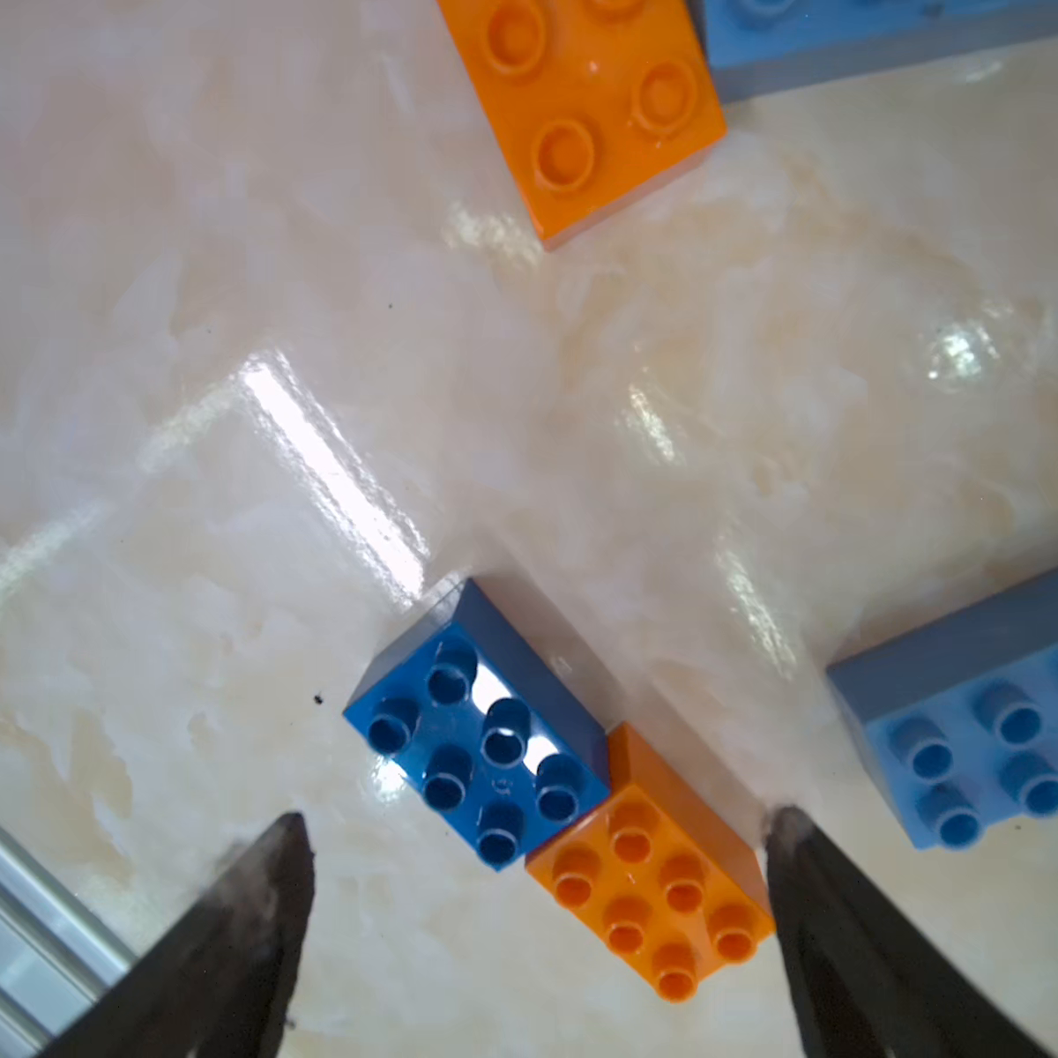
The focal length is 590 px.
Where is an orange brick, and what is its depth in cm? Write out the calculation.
Location: (649, 868)
Edges: (593, 813), (741, 961)
Size in pixels = sqrt((741 - 593)**2 + (961 - 813)**2) = 209 px
Actual size ~ 4.5 cm
Depth = focal length * actual size / size in pixels = 590 * 4.5 / 209 = 12.7 cm
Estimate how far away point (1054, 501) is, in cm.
12.0
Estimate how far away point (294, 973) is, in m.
0.091
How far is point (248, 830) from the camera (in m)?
0.151
